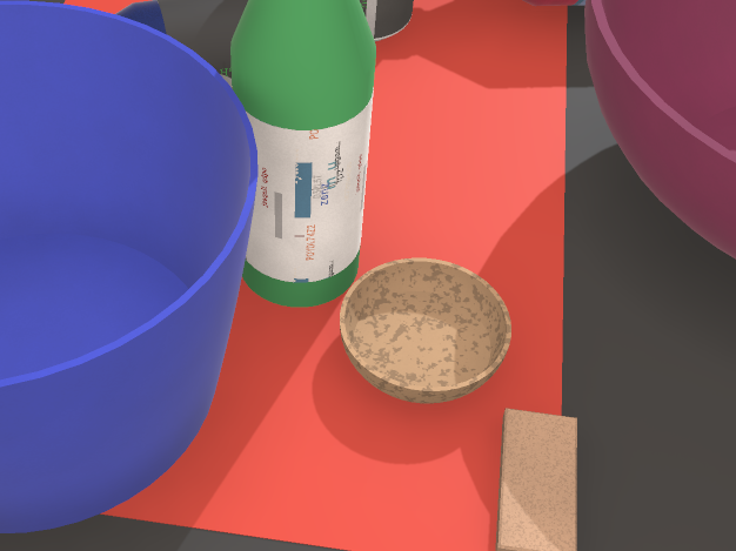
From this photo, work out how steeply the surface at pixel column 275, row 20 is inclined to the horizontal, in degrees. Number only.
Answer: 69
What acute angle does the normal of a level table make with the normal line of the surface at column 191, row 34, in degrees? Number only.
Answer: 41
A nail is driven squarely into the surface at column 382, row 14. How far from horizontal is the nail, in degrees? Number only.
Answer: 0
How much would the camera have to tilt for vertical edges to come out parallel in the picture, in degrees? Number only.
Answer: 48
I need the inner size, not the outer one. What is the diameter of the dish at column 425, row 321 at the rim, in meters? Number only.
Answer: 0.06
